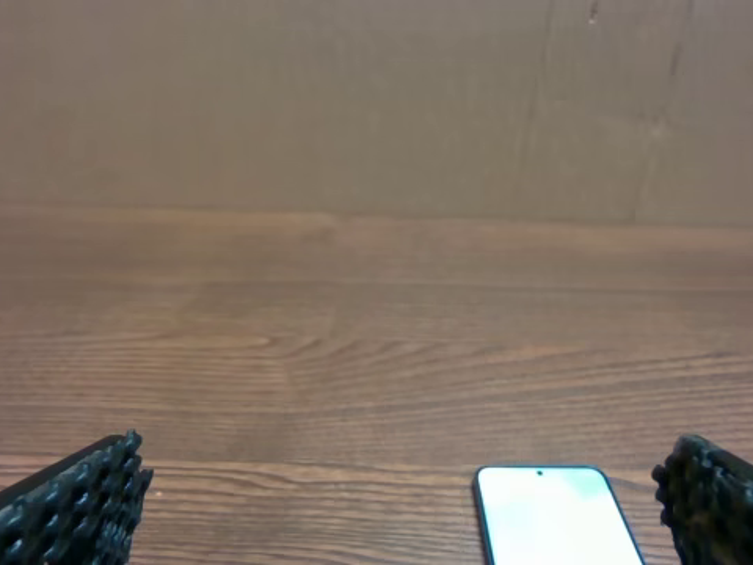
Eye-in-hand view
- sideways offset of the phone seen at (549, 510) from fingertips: Right: 0.089 m
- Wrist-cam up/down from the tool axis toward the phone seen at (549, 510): Down
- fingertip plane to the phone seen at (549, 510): 0.121 m
